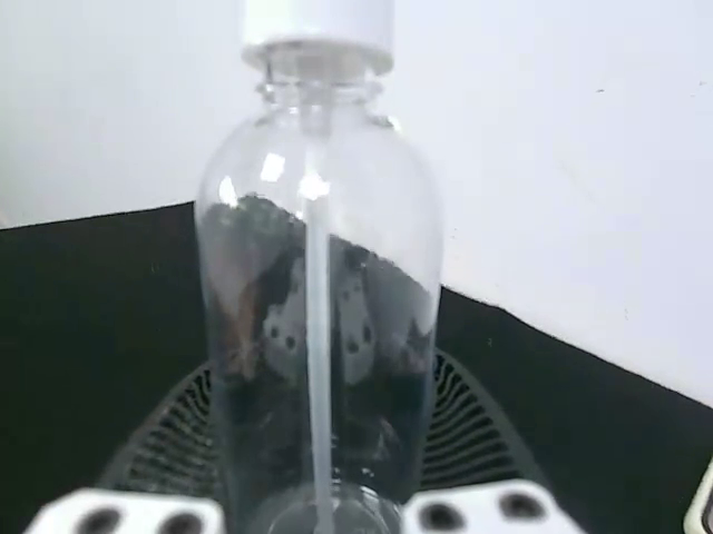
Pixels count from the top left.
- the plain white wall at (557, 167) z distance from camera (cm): 34.3
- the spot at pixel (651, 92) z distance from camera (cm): 30.0
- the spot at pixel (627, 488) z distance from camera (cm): 21.8
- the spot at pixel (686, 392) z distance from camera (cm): 31.7
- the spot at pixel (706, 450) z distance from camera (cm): 24.9
